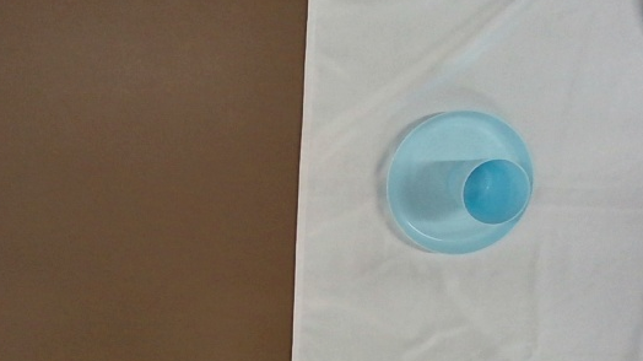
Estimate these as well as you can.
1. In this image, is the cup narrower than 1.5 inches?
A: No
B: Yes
A: No
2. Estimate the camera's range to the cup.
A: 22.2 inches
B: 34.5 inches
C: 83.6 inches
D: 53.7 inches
A: 22.2 inches
